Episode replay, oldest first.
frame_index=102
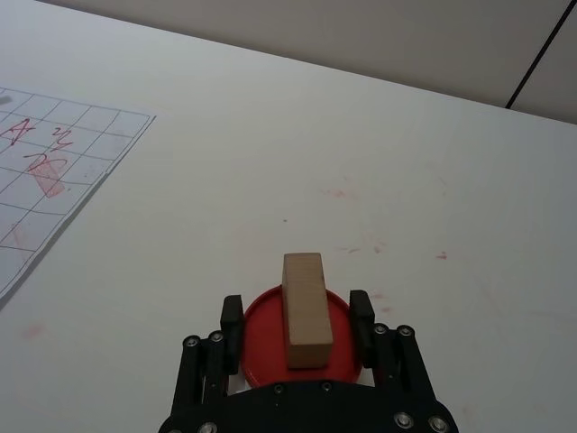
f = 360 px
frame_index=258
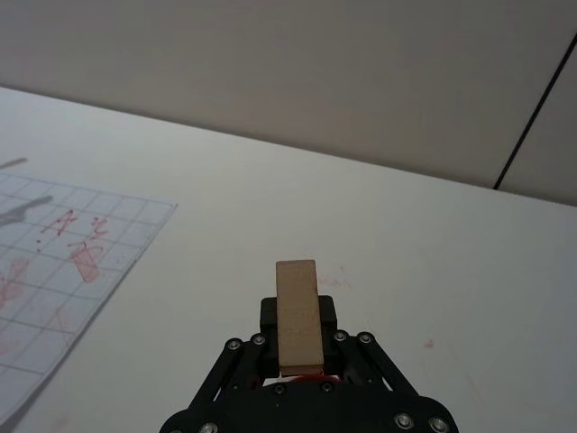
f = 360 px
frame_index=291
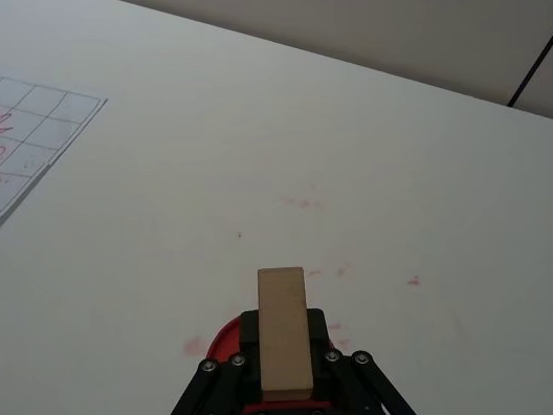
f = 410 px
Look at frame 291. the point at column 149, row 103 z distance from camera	12.6 in
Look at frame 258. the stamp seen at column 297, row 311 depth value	5.9 in
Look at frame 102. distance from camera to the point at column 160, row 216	9.3 in
